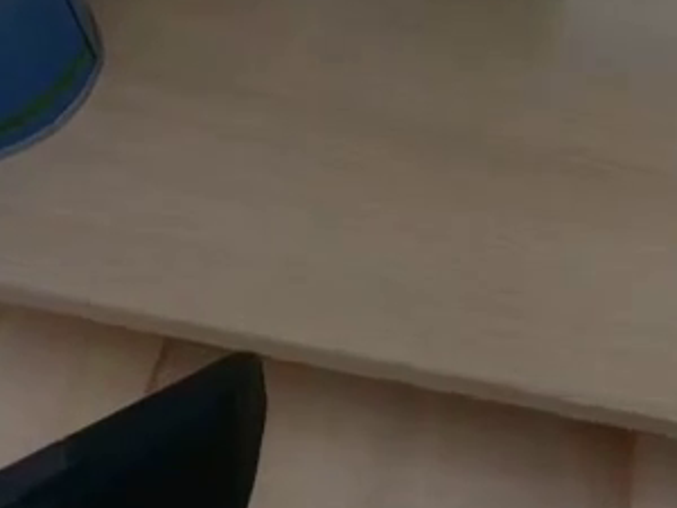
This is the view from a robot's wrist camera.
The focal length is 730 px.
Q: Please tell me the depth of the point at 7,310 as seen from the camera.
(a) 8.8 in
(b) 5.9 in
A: (a)
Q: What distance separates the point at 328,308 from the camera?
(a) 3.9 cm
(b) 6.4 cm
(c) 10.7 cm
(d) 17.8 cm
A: (d)
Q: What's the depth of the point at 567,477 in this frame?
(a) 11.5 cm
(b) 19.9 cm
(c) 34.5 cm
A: (b)
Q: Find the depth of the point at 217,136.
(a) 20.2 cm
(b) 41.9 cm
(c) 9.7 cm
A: (a)
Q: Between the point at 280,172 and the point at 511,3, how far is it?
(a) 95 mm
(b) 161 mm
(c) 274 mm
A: (a)
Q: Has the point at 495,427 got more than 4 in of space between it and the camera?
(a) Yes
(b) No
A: (a)
